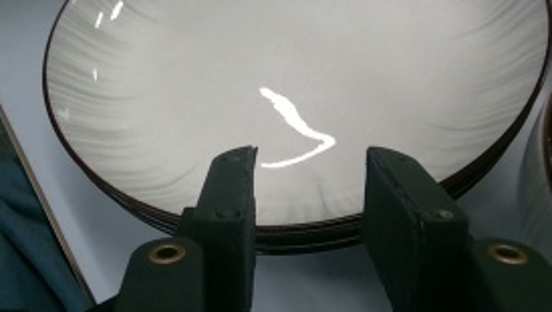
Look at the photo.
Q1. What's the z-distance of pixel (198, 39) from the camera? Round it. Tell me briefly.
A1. That's 21 centimetres.

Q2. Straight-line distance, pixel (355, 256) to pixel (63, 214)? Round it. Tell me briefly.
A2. Best guess: 12 centimetres.

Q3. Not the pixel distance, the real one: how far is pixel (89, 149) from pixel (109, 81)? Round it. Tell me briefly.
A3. ~5 centimetres

